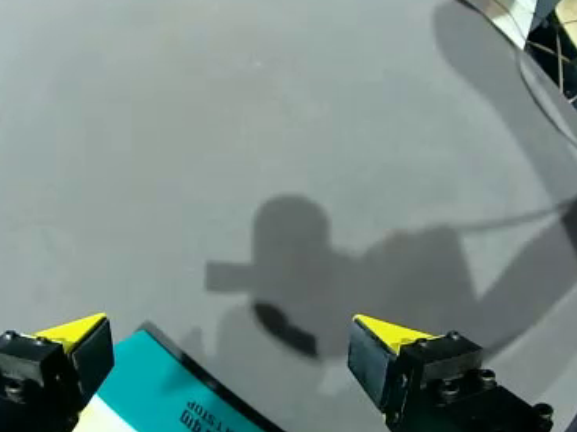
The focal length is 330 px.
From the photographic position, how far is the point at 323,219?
0.32 m

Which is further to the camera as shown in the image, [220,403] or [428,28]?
[428,28]

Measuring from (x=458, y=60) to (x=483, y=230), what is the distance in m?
0.22

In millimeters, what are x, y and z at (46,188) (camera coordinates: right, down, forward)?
(-276, -30, 307)

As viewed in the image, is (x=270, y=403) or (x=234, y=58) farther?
(x=234, y=58)

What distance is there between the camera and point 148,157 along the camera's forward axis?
319 mm

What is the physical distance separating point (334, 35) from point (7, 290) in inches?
19.93

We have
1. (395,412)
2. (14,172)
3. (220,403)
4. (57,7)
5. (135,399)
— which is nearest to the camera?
(395,412)

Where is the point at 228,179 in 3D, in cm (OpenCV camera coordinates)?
(-5.9, -3.6, 32.2)

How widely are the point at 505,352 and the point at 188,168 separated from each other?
16.95 inches

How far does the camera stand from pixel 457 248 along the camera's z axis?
1.079 feet

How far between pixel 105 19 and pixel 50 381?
0.45 meters

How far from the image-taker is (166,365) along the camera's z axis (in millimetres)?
269

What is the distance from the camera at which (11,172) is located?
0.30 m

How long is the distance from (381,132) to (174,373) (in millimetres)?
317

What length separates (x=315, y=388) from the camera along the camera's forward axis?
0.996ft

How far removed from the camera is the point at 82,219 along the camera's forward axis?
0.31 metres

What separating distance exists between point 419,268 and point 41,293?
41.6cm

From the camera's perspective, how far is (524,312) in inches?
12.85

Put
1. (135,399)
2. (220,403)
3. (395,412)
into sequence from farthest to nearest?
(220,403) > (135,399) > (395,412)

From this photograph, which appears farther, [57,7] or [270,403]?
[57,7]

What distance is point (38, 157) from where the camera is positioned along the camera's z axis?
310 millimetres

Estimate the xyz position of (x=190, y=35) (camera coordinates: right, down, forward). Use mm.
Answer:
(-111, -215, 339)
